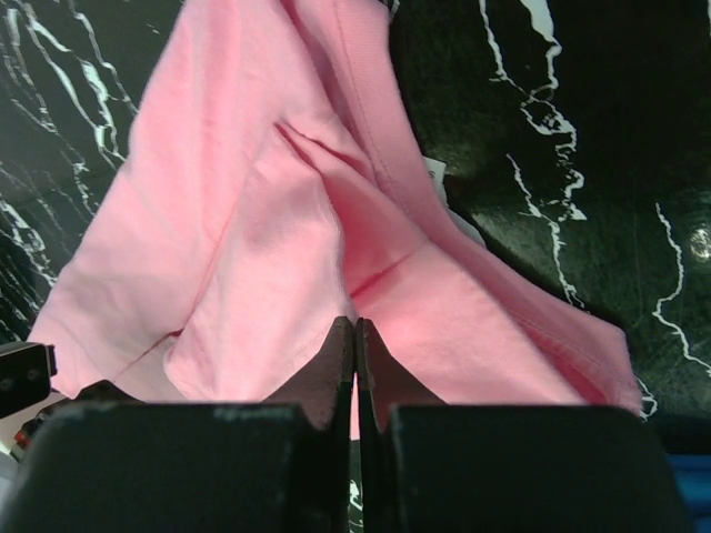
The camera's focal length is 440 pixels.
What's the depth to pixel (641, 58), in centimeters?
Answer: 12.0 cm.
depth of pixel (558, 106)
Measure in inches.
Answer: 5.3 in.
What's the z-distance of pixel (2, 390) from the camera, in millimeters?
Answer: 280 mm.
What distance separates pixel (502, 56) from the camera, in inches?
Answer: 5.4 in.
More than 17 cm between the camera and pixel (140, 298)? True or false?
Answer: True.
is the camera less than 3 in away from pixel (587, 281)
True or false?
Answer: False.
